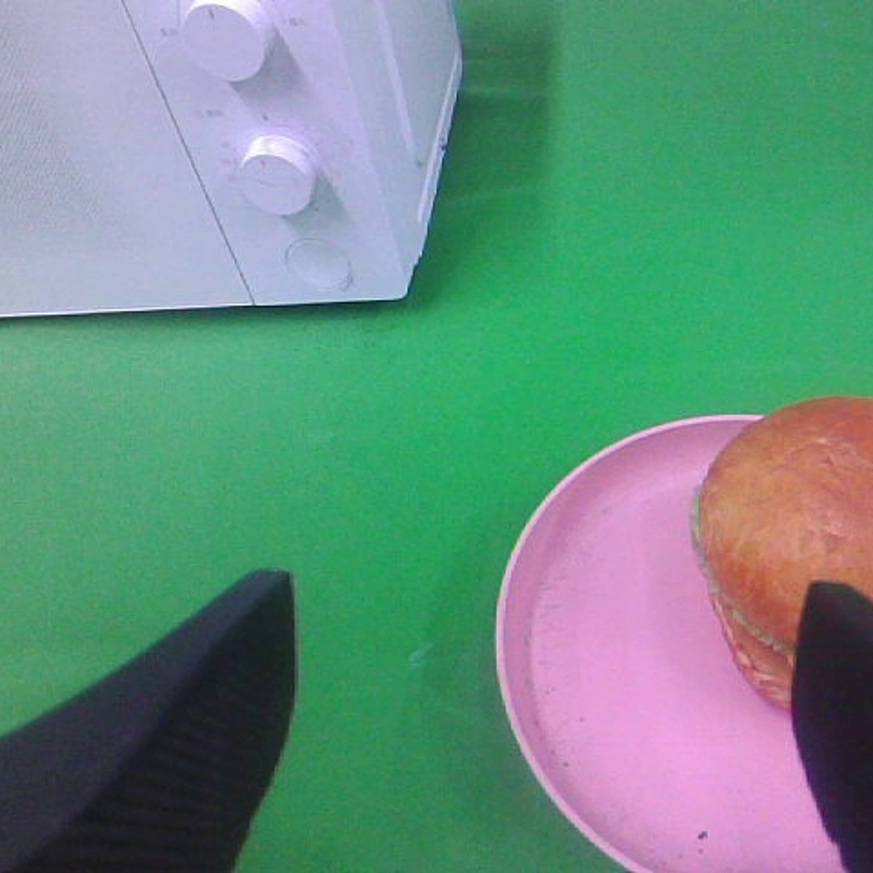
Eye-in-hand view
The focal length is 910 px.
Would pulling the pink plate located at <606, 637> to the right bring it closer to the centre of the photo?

No

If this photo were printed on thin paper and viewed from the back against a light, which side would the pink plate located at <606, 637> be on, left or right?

Left

